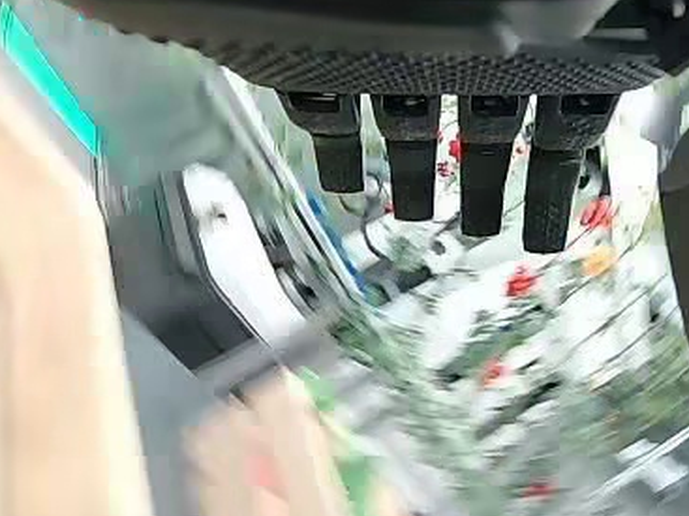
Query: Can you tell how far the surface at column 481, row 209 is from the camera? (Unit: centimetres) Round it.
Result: It's about 16 centimeters away.
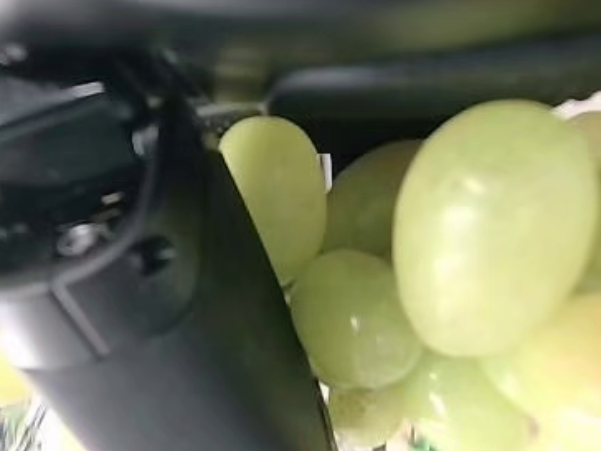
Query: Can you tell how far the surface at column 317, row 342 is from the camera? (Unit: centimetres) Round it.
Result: It's about 8 centimeters away.
